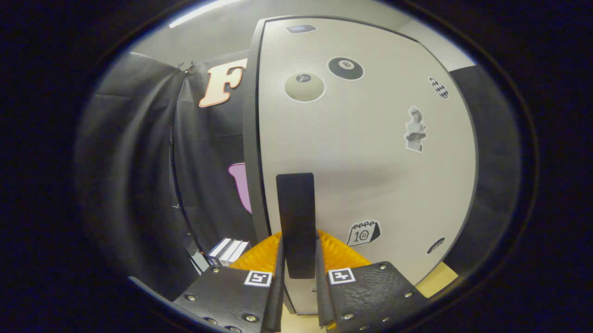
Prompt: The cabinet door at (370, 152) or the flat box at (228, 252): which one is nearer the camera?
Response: The cabinet door is the nearer one.

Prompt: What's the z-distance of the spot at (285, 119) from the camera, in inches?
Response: Around 5.7 inches.

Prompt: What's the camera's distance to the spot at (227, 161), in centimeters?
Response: About 62.3 centimeters.

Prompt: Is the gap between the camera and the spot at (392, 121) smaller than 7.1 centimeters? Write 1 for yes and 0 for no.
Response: 0

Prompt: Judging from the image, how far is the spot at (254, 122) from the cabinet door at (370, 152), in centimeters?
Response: Best guess: 12.4 centimeters.

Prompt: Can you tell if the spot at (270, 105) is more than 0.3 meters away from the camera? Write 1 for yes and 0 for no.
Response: 0

